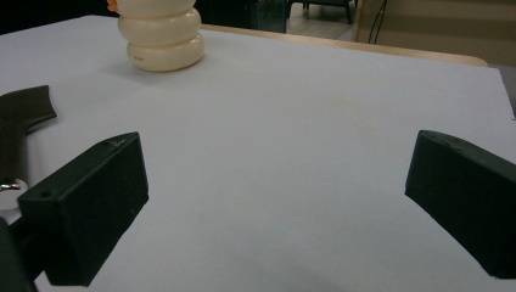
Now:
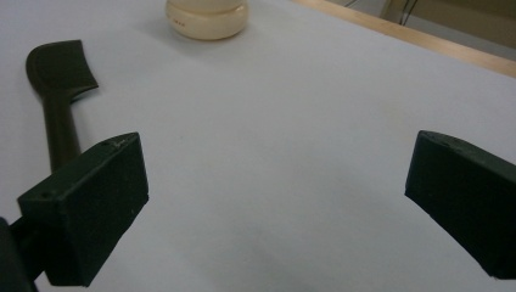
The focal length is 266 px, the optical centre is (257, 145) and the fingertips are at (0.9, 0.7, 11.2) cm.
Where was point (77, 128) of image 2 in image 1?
[29, 153]
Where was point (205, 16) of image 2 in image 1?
[162, 49]
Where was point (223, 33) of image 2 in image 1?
[180, 63]
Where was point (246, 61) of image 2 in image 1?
[202, 82]
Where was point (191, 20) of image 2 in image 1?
[150, 54]
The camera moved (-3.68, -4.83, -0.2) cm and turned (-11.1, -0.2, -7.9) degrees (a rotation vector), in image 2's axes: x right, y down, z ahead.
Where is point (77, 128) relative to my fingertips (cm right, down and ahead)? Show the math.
In image 1: (29, 153)
Lens distortion: small
Without the rotation = (29, 153) rotated by (11.1, 0.2, 7.9) degrees = (30, 69)
Disparity in y = 69 - 128 = -59 px
Pixels from centre = 69 - 145 = -76 px
Depth = (focal length * move down - pixels from centre * move ahead) / disparity = (266 * (-4.83) - (-76) * (-0.2)) / (-59) = (-1284.78 - 15.2) / (-59) = -1299.98 / (-59) = 22.0 cm
Right of the camera ~ -15.1 cm
Down from the camera ~ -1.4 cm
Offset = (right, down, depth) - fingertips = (-15.1, -1.4, 22.0) - (0.9, 0.7, 11.2) = (-16.0, -2.1, 10.8) cm
Between the fingers? no
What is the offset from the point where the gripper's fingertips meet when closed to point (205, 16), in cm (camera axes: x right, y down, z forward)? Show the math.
In image 1: (162, 49)
Lens distortion: small
Without the rotation = (162, 49) rotated by (11.1, 0.2, 7.9) degrees = (173, -28)
Disparity in y = -28 - 16 = -44 px
Pixels from centre = -28 - 145 = -173 px
Depth = (focal length * move down - pixels from centre * move ahead) / disparity = (266 * (-4.83) - (-173) * (-0.2)) / (-44) = (-1284.78 - 34.6) / (-44) = -1319.38 / (-44) = 30.0 cm
Right of the camera ~ -5.9 cm
Down from the camera ~ -14.7 cm
Offset = (right, down, depth) - fingertips = (-5.9, -14.7, 30.0) - (0.9, 0.7, 11.2) = (-6.8, -15.4, 18.8) cm
Between the fingers? no
